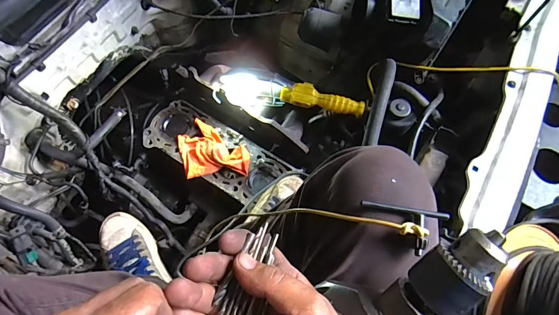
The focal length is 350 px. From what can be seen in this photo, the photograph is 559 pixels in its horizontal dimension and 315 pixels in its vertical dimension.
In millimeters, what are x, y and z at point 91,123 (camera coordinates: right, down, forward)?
(-458, -83, 845)

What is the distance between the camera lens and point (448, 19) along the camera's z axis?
0.60 meters

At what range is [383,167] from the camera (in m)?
0.33

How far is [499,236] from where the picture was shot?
0.23 meters

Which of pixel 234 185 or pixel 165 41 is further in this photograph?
pixel 165 41

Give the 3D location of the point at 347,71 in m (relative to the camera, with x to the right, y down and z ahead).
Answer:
(0.179, -0.224, 0.915)

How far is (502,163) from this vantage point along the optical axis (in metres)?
0.57

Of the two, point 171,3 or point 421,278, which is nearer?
point 421,278

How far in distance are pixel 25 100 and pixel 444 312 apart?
707 millimetres

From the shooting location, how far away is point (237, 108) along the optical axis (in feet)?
2.65

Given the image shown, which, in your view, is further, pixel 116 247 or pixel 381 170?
pixel 116 247

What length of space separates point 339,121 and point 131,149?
1.709 ft

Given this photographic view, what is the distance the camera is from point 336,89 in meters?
0.97

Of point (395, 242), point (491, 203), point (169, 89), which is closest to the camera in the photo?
point (395, 242)

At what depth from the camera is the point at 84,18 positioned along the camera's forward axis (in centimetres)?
68.7

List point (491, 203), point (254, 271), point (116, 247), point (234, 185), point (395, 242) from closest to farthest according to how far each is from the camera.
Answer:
point (254, 271)
point (395, 242)
point (491, 203)
point (116, 247)
point (234, 185)

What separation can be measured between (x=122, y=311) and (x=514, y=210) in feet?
2.16

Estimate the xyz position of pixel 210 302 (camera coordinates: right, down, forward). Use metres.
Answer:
(-0.048, 0.101, 0.241)

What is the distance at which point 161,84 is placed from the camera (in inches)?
36.64

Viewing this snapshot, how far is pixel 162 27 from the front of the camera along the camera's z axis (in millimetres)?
905

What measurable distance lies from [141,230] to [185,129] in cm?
26.5

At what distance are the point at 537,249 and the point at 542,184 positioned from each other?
45.4 centimetres

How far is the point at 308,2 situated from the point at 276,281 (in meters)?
0.71
